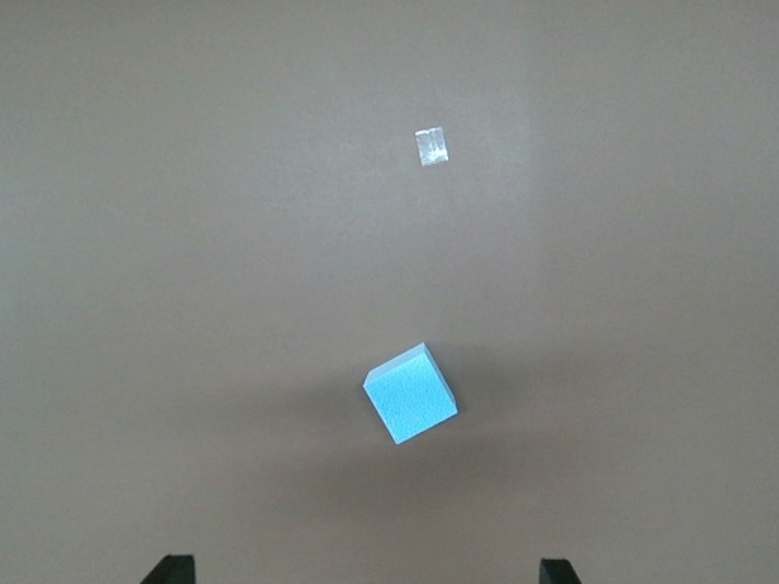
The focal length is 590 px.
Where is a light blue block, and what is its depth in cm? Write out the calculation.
Location: (411, 396)
Endpoints: (391, 360), (428, 429)
Size in the image = √((428 - 391)² + (429 - 360)²) = 78 px
Real size ≈ 6.7 cm
Distance = focal length · real size / size in the image = 590 · 6.7 / 78 = 50.7 cm
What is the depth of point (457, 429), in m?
0.560
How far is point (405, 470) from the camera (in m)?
0.568
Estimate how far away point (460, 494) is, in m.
0.572
